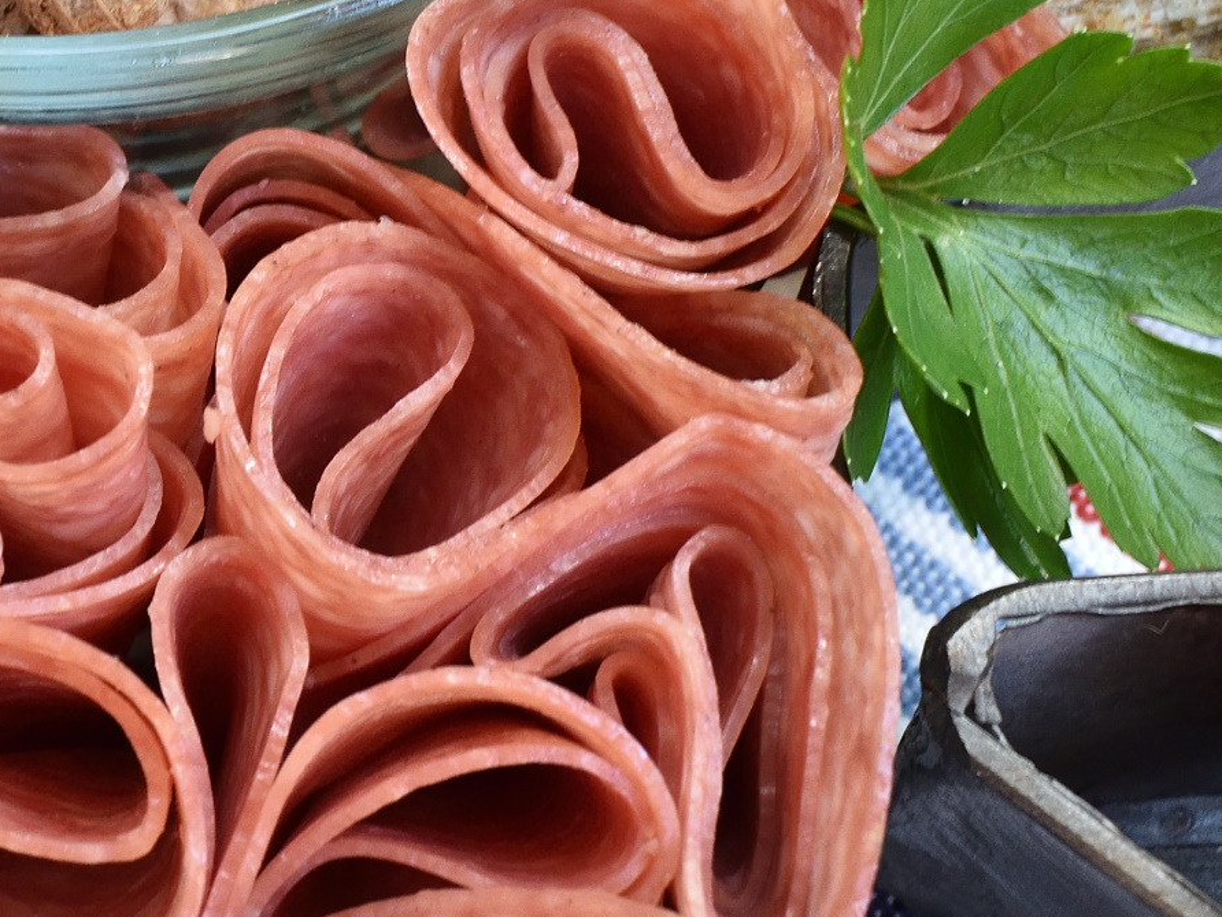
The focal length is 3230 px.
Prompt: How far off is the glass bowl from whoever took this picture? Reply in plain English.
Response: Roughly 0.262 meters.

